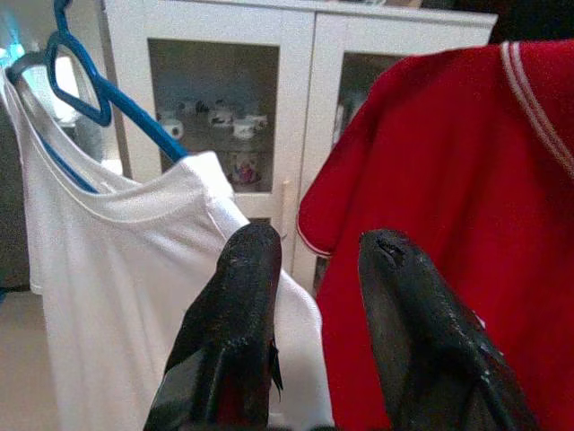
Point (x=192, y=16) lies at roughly 23.3 inches from the camera.
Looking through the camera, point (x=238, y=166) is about 32.8 inches away.
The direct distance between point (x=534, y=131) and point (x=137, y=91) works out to 23.5 inches.
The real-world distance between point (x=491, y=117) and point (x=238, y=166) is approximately 25.1 inches.
